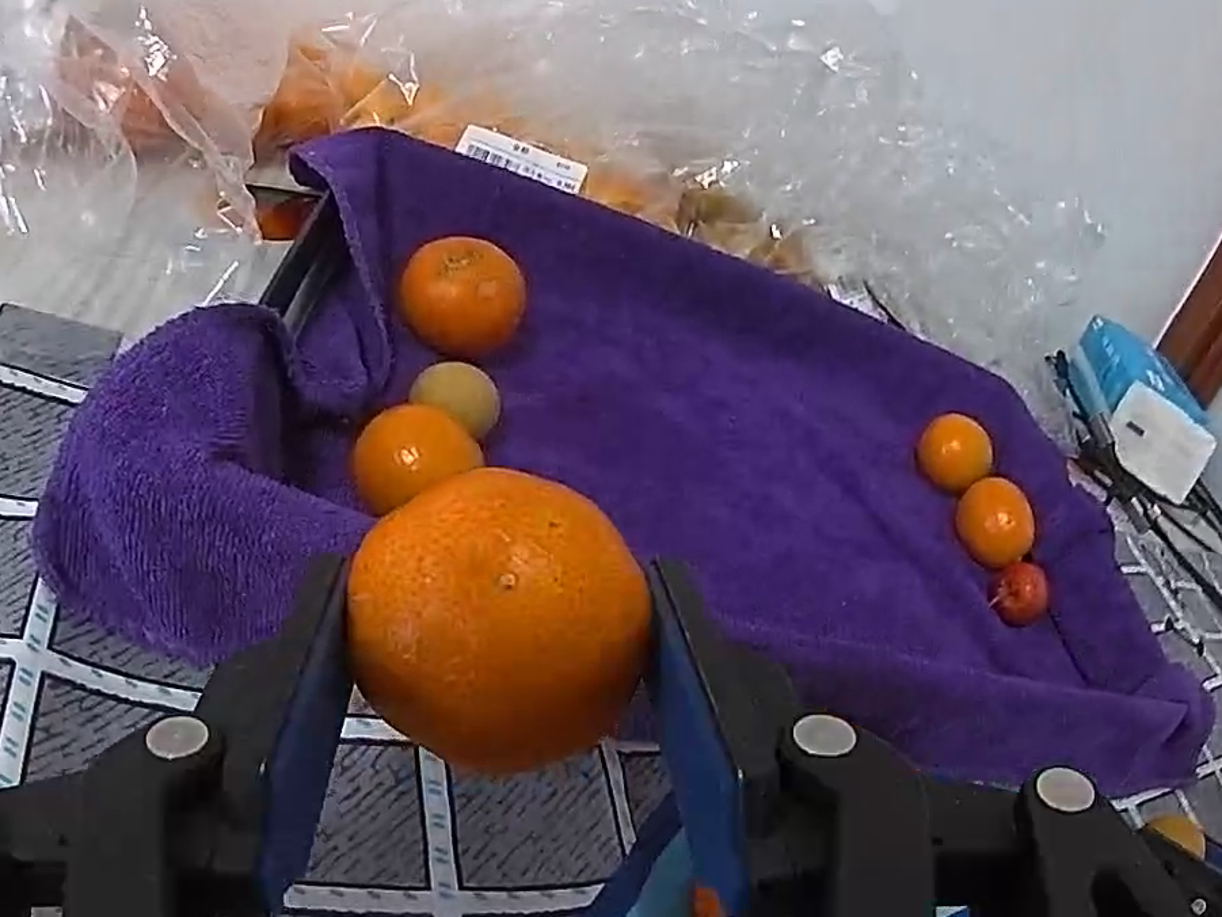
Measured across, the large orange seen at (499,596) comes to 3.9 cm.
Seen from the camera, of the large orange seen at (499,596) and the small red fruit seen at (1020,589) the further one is the small red fruit.
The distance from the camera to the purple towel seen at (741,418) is 30.3 cm.
